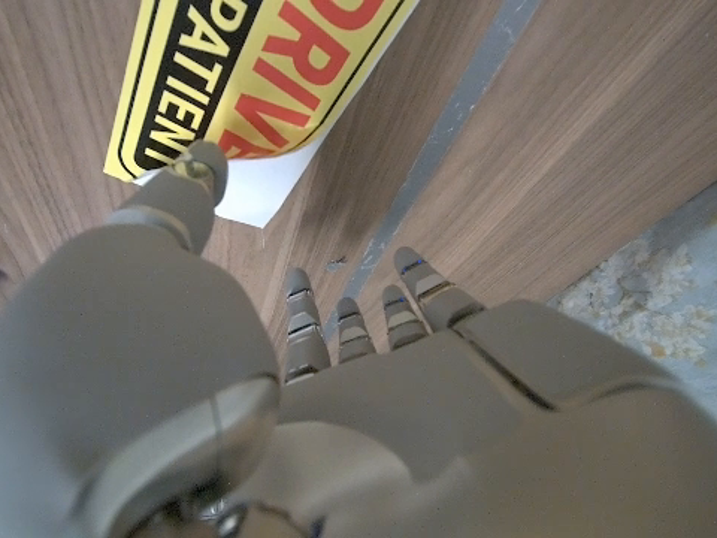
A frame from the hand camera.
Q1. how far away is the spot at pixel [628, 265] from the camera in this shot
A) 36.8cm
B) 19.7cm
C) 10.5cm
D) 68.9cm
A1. A

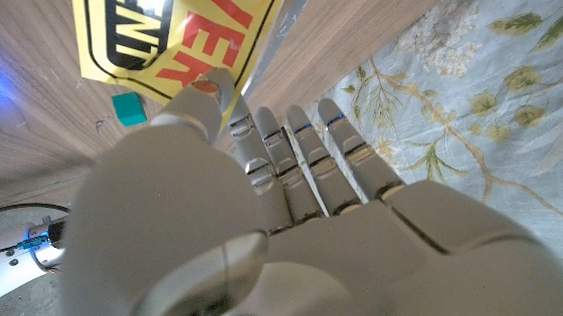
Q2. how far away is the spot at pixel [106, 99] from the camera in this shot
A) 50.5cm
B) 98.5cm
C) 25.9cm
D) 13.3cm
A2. C

